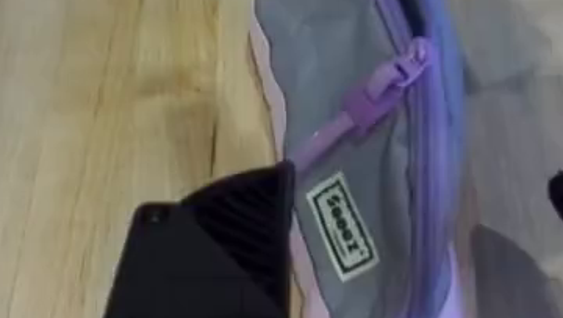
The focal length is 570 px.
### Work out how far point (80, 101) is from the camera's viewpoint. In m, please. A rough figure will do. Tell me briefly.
Point (80, 101) appears at a camera distance of 0.32 metres.

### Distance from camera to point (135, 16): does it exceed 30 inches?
No

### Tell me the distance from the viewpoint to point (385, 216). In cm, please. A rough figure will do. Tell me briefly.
In this image, the depth of point (385, 216) is roughly 22 centimetres.

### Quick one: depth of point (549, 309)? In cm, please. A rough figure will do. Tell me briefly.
From the lens, point (549, 309) is about 27 centimetres away.

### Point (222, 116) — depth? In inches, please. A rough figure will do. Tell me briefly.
Point (222, 116) has a depth from the camera of 12 inches.

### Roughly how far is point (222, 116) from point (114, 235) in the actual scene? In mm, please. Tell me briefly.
Point (114, 235) lies at a distance from point (222, 116) of about 84 millimetres.

